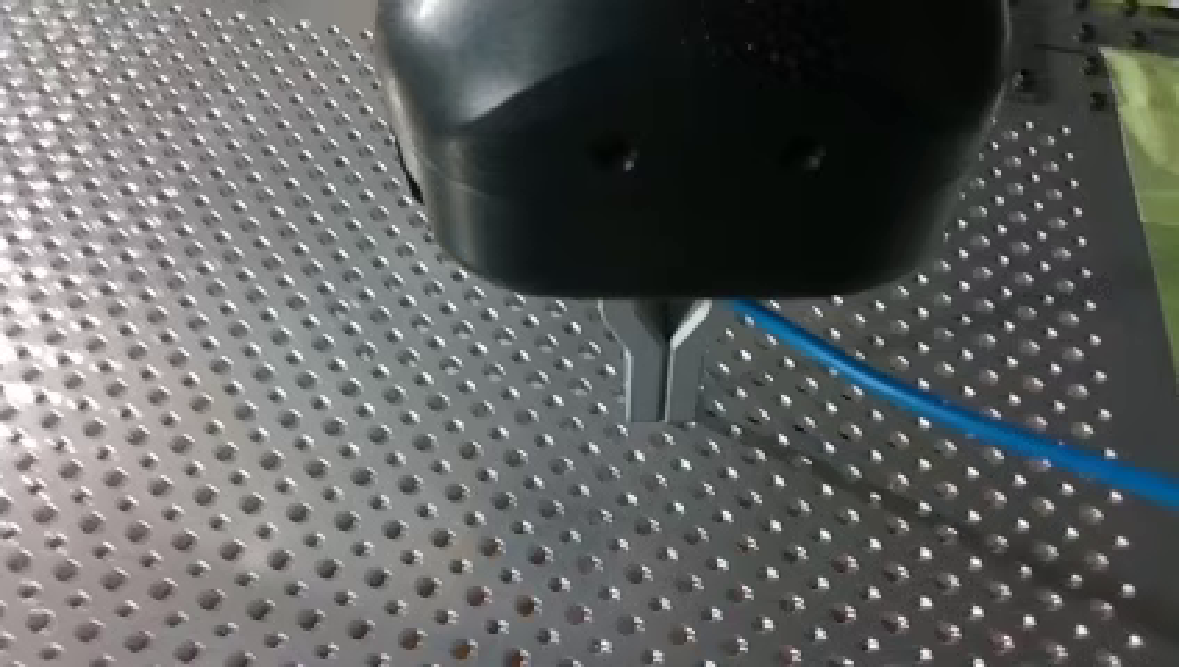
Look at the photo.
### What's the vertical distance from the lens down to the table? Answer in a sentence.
The camera is at 33.2 centimeters.

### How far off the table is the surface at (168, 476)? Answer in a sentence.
Its height is 0.0 centimeters.

